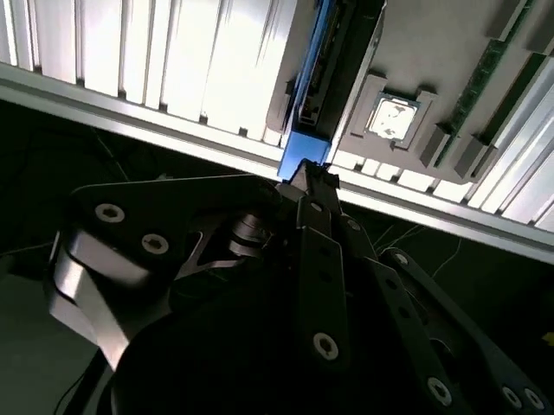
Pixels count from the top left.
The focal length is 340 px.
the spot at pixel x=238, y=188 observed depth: 0.111 m
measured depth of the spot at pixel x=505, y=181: 0.339 m
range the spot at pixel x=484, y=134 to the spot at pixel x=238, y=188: 0.287 m
